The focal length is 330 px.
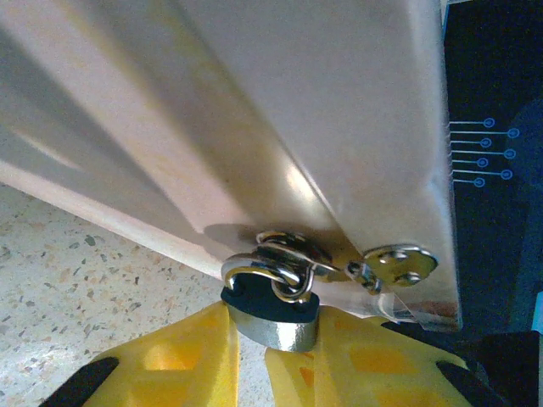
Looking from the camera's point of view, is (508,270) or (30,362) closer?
(30,362)

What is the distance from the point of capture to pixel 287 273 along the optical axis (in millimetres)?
71

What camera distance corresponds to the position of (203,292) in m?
0.18

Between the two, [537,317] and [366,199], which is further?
[537,317]

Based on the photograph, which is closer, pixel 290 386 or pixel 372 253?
pixel 372 253

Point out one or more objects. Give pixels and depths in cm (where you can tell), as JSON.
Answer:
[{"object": "pink tin", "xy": [255, 111]}, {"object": "padlock", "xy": [273, 316], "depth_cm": 7.7}]

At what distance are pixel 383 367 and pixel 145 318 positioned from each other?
117 millimetres

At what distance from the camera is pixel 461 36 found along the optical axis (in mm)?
636

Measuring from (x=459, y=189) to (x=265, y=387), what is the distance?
1.805 ft

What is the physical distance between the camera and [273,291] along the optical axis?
0.268 feet

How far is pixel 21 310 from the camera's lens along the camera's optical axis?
0.11 metres

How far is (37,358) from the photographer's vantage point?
0.384 feet

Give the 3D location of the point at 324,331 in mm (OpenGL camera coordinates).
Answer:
(12, -30, -76)

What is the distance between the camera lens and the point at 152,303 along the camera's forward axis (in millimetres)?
155

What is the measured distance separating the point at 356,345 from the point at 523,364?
0.316 ft

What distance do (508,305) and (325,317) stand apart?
661 mm

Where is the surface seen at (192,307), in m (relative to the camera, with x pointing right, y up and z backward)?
(-0.042, -0.056, -0.176)

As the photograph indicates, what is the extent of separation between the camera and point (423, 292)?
0.08 metres
